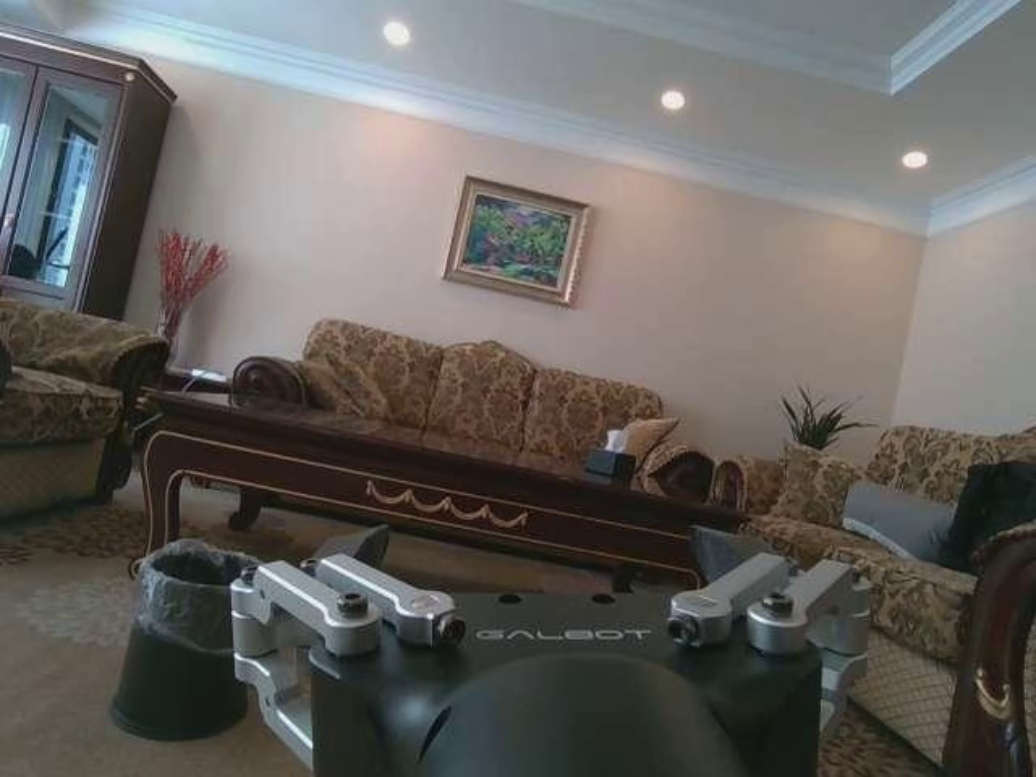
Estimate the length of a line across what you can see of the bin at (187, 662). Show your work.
Actual size ~ 34.4 cm
Edge pixels: (172, 740), (212, 546)
Size in the image = sqrt((212 - 172)**2 + (740 - 546)**2) = 198 px
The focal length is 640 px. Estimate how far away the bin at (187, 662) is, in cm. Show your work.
Depth = focal length * actual size / size in the image = 640 * 34.4 / 198 = 111.2 cm
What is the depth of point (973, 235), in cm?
374.5
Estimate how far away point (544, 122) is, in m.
3.950
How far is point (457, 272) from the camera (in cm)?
389.2
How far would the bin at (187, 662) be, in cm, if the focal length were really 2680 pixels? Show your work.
Depth = focal length * actual size / size in the image = 2680 * 34.4 / 198 = 465.6 cm
